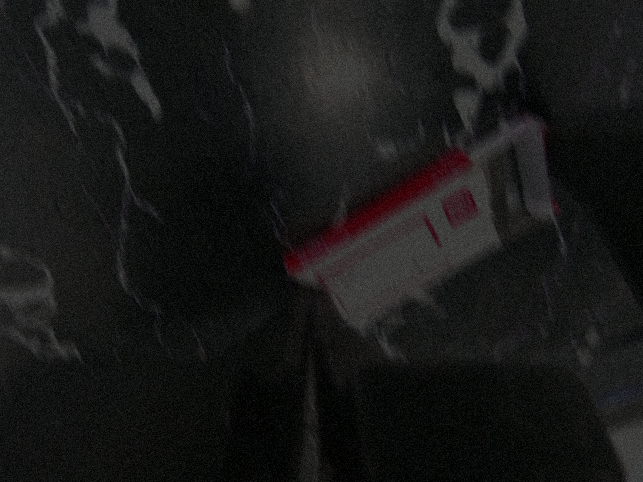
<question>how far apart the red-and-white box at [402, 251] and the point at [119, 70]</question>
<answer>9.6 centimeters</answer>
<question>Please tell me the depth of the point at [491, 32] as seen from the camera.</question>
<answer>10.6 centimeters</answer>
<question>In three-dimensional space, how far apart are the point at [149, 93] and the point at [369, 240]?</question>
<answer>7.5 centimeters</answer>
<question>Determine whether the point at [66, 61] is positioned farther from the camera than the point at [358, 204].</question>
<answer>No</answer>
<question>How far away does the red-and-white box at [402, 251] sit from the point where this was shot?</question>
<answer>13.1 centimeters</answer>
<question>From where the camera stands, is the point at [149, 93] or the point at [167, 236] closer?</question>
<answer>The point at [149, 93]</answer>
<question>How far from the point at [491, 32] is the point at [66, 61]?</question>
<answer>10.9 centimeters</answer>
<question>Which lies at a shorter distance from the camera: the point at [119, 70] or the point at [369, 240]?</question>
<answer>The point at [119, 70]</answer>
